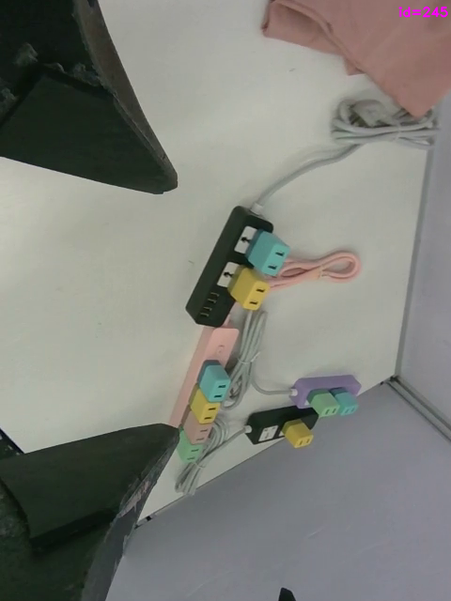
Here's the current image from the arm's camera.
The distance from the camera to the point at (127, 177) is 13.4cm.
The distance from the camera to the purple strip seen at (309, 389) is 75.1cm.
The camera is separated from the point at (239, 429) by 76.3cm.
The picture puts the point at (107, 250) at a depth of 45.8cm.
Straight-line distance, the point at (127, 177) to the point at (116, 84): 4.6cm.
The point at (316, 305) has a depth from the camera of 67.4cm.
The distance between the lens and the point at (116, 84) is 8.9cm.
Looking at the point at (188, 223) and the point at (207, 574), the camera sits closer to the point at (188, 223).
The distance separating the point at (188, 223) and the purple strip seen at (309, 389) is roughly 42.0cm.
